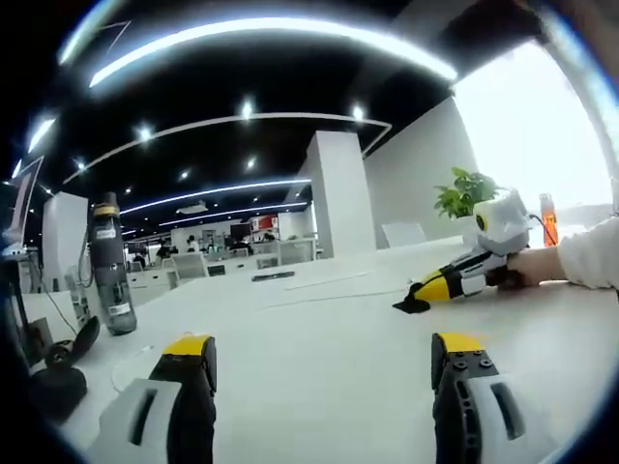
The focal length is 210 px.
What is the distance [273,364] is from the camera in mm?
152

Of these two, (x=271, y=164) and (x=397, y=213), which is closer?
(x=397, y=213)

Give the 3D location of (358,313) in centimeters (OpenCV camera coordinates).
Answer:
(5.3, 9.3, 24.6)

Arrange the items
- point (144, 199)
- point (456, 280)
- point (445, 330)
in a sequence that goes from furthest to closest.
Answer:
point (144, 199), point (456, 280), point (445, 330)

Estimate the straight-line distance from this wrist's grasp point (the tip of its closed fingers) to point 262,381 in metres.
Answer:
0.072

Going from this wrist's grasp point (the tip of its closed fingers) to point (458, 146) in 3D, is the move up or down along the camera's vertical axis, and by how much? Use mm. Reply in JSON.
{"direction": "up", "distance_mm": 1244}

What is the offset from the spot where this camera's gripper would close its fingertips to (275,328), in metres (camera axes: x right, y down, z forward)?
(-0.049, 0.057, 0.106)

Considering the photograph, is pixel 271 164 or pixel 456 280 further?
pixel 271 164

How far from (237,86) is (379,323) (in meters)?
2.747

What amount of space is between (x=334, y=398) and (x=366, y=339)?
0.082 metres

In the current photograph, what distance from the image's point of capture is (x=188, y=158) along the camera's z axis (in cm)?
301.7

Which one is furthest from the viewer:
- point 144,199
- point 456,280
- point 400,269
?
point 144,199

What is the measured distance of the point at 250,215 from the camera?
5.124m

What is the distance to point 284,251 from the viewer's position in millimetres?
2261

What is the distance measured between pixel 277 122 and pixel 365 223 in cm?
211.0

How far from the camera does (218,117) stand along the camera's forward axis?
7.327 feet

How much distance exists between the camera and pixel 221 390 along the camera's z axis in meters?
0.112

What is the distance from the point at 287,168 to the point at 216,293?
4.204m

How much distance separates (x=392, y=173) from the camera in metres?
3.211

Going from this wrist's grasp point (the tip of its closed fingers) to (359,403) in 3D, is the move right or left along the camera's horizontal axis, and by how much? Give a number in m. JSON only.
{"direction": "right", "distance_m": 0.029}

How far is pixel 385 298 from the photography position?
28.2 centimetres

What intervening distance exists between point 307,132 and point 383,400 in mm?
3588

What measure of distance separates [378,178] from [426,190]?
3.962ft

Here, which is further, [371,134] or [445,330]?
[371,134]

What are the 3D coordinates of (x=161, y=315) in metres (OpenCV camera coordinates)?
(-0.288, 0.137, 0.274)

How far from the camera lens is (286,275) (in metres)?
0.584

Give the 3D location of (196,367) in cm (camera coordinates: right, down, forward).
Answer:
(-5.3, 5.6, 6.5)
